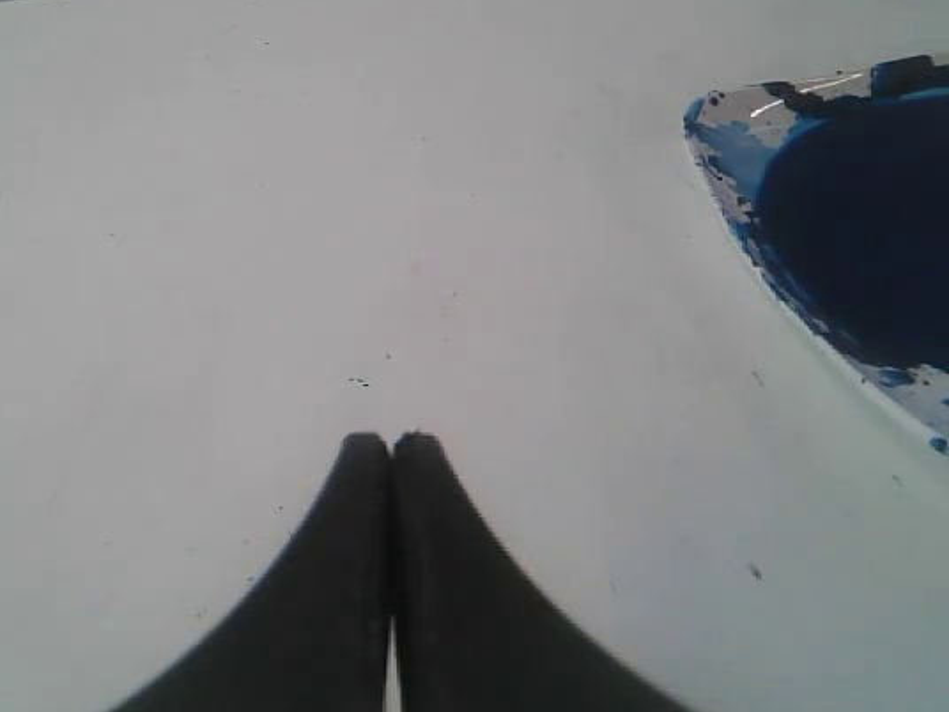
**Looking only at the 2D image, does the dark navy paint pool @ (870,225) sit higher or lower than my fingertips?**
higher

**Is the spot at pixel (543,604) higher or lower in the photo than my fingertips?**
lower

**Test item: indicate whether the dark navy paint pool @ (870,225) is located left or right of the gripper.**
right

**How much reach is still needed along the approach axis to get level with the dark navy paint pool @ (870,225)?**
roughly 0.212 metres

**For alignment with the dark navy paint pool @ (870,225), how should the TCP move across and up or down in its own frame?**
right: 0.181 metres; down: 0.030 metres

